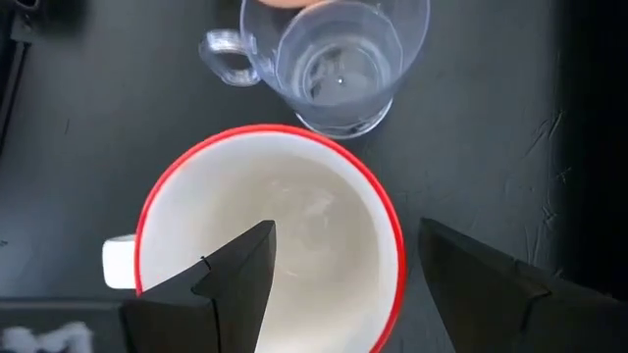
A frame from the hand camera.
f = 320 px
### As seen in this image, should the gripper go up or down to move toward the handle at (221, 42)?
Up.

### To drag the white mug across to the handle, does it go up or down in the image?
Up.

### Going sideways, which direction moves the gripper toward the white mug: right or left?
Left.

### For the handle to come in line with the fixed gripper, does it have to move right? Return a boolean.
True

